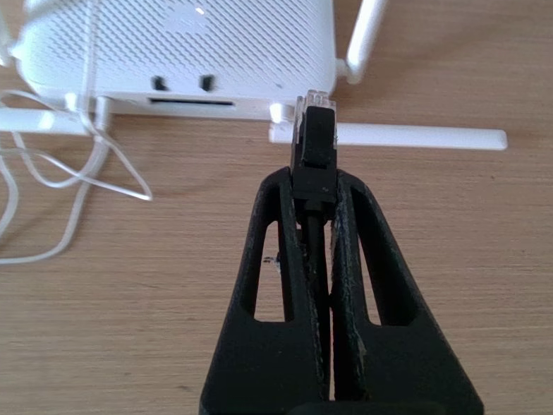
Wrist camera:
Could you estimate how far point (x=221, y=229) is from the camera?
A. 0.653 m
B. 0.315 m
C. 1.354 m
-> B. 0.315 m
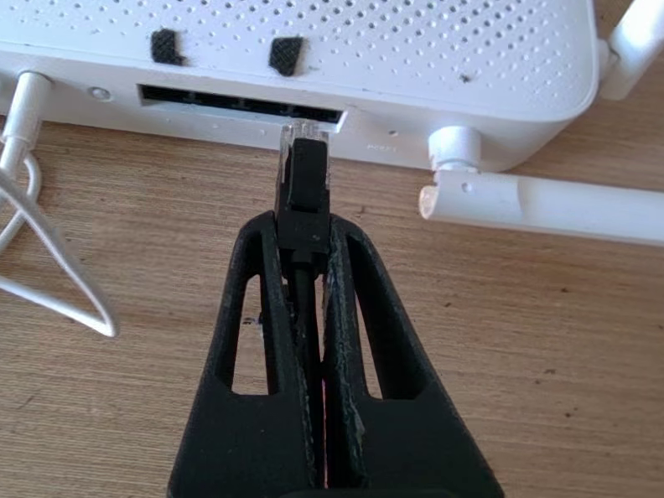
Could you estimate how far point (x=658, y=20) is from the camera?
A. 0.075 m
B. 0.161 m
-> B. 0.161 m
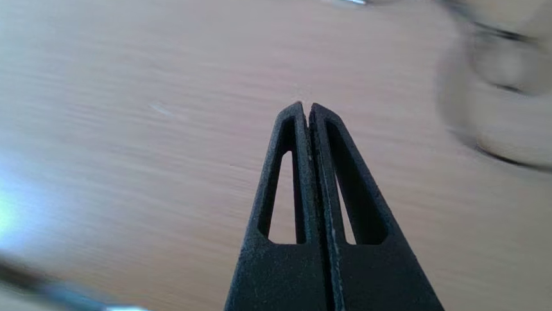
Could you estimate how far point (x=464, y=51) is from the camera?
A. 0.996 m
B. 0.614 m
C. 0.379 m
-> C. 0.379 m
